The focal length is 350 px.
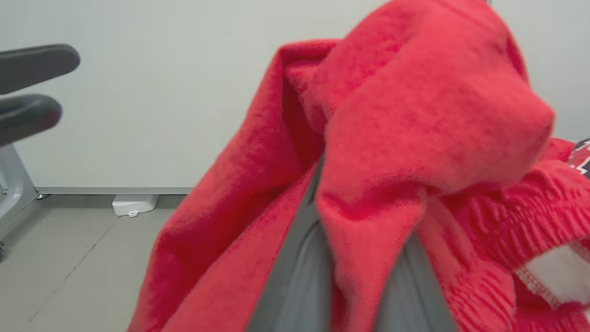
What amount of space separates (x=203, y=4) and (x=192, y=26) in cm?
4.8

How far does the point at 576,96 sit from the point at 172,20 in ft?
2.653

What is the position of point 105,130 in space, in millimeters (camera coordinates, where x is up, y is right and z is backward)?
(80, -407, -820)

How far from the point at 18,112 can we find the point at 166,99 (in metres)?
0.647

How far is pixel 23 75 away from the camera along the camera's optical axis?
0.130 metres

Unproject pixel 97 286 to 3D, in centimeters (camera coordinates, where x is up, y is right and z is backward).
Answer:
(-23.3, -38.4, -76.7)

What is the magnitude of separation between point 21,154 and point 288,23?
699 mm

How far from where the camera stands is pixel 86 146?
2.787ft

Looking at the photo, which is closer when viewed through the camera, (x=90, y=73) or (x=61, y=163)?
(x=90, y=73)

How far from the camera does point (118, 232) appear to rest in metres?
0.894

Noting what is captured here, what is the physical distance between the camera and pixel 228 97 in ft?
2.405

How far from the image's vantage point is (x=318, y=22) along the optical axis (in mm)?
622

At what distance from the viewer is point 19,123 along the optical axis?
0.142 m

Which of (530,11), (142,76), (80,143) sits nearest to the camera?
(530,11)

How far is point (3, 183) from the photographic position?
913 millimetres

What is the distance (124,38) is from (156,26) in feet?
0.231

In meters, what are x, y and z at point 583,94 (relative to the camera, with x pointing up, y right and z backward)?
(0.143, 0.586, -0.610)

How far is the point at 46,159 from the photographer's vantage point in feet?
2.915

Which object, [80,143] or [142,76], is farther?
[80,143]

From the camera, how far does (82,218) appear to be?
94.8 cm

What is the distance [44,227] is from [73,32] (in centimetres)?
49.1

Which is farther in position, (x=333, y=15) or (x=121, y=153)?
(x=121, y=153)

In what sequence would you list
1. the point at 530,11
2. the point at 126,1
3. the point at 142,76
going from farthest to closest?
the point at 142,76 > the point at 126,1 > the point at 530,11
